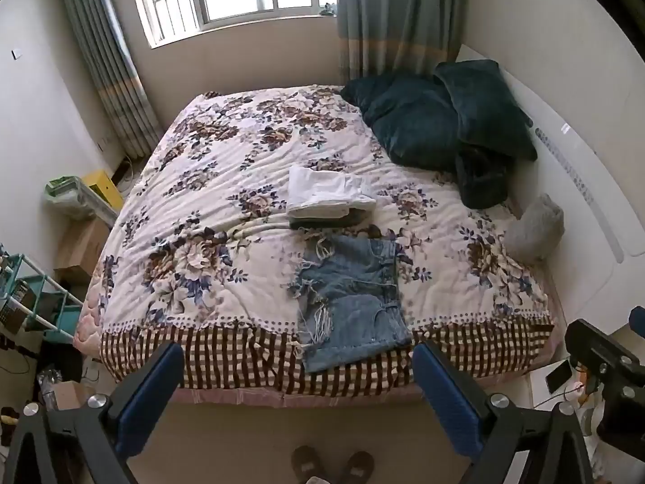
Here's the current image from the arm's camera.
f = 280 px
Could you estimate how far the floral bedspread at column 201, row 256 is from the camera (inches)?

37.1 inches

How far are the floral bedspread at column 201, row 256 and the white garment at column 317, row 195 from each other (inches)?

18.0 inches

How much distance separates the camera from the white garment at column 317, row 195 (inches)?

36.8 inches

